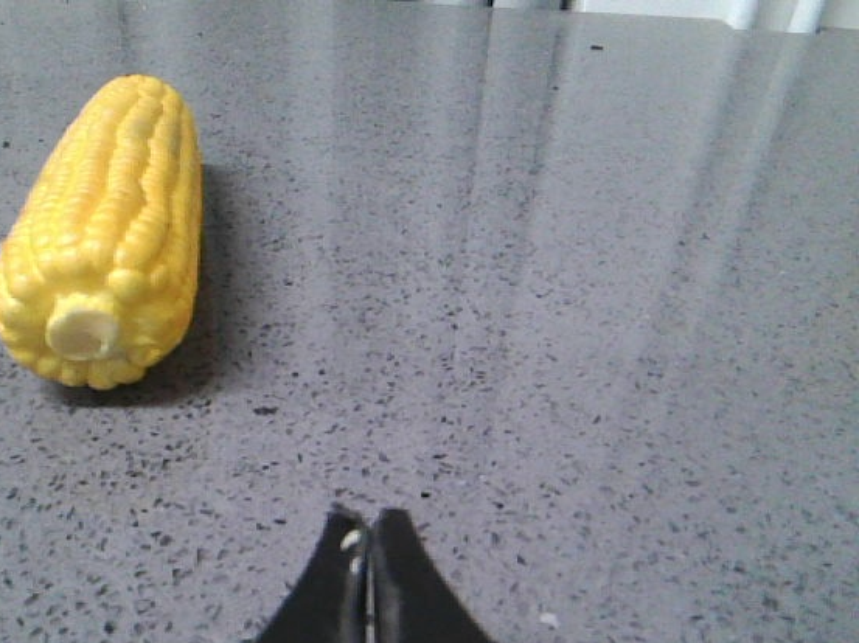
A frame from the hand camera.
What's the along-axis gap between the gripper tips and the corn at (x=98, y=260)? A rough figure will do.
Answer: About 3 in.
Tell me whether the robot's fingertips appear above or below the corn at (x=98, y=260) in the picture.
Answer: Below.
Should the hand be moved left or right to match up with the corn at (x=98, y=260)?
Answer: Left.
